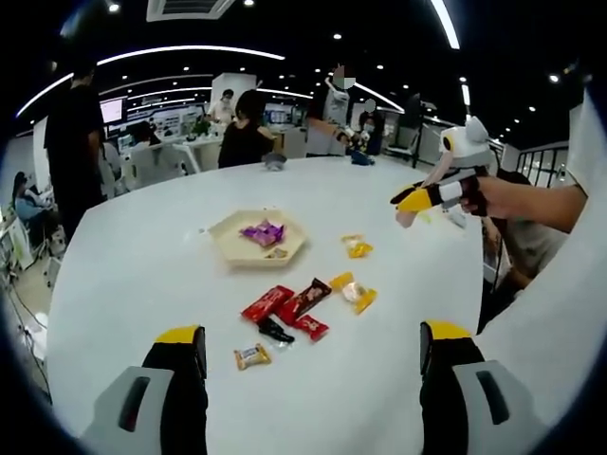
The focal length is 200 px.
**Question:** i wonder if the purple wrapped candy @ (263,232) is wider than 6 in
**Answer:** no

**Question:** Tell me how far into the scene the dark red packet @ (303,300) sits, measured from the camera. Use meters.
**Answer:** ~0.290 m

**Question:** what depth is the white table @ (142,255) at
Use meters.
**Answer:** ~0.334 m

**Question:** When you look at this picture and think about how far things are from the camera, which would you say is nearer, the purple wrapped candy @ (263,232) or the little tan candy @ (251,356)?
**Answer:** the little tan candy

